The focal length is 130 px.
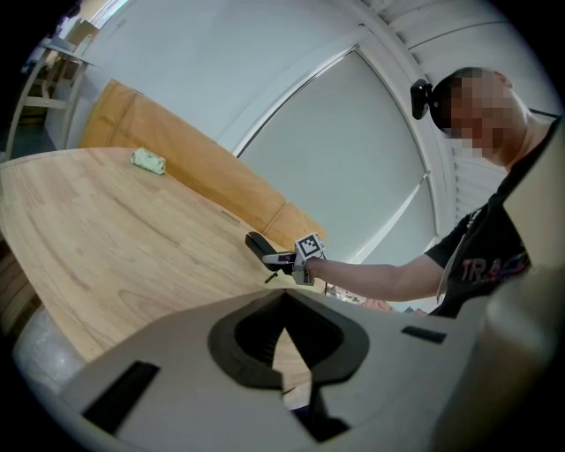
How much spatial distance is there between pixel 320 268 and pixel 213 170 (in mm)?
685

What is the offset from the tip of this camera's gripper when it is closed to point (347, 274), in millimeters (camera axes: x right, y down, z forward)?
(178, 92, 240)

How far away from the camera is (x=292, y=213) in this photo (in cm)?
83.7

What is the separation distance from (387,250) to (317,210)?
56.73 inches

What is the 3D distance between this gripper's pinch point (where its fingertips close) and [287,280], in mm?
502

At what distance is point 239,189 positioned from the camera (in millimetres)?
704

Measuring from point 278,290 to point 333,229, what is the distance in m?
1.266

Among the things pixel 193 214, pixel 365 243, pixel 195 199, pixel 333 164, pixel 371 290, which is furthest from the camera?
pixel 365 243

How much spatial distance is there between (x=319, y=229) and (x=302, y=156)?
0.549 m

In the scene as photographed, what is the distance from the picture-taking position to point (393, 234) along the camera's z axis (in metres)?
1.541

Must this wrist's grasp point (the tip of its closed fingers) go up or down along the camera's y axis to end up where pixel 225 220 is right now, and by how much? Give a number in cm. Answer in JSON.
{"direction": "up", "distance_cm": 7.5}

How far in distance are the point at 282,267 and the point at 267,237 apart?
0.448 meters

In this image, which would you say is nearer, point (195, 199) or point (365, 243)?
point (195, 199)

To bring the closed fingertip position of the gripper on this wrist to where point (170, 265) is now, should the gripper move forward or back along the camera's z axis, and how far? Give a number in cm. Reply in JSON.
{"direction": "forward", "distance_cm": 13.5}

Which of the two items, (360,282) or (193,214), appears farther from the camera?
(193,214)

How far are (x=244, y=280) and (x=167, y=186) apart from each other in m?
0.502

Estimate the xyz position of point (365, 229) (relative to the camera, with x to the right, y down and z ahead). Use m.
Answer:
(0.943, 0.049, 1.371)

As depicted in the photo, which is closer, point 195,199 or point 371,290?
point 371,290

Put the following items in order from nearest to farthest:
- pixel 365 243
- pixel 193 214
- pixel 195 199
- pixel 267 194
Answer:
pixel 193 214 → pixel 195 199 → pixel 267 194 → pixel 365 243

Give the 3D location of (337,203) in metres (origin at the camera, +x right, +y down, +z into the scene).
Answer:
(0.500, -0.195, 1.156)

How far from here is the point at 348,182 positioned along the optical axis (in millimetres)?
1089

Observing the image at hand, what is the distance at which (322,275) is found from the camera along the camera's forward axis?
0.384m

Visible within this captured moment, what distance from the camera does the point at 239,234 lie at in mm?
610

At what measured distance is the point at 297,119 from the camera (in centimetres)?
79.5

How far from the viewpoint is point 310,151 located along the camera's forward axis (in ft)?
2.997

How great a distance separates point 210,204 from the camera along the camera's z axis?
2.067 ft

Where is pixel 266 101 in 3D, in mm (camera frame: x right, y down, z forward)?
(-92, -673, 570)
